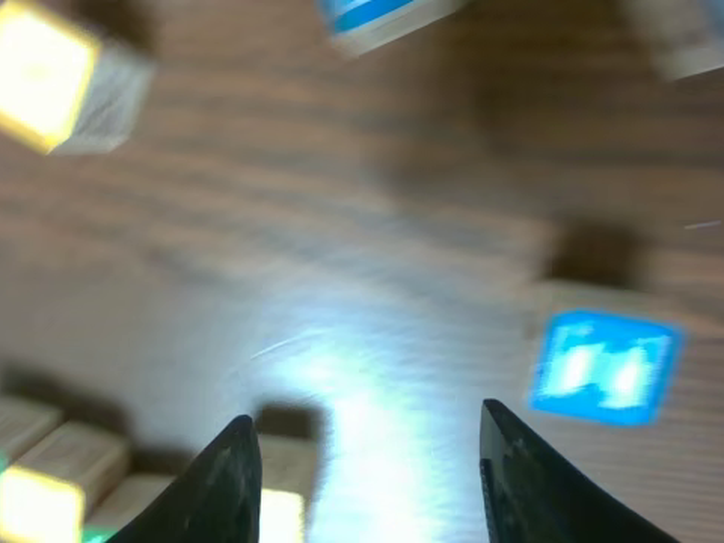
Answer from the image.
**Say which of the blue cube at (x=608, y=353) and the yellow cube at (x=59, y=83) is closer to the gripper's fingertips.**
The blue cube is nearest.

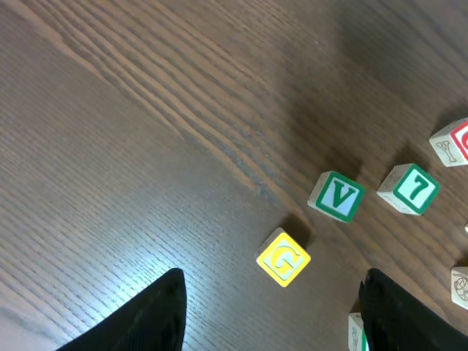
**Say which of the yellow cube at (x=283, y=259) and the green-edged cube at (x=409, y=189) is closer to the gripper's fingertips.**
The yellow cube is nearest.

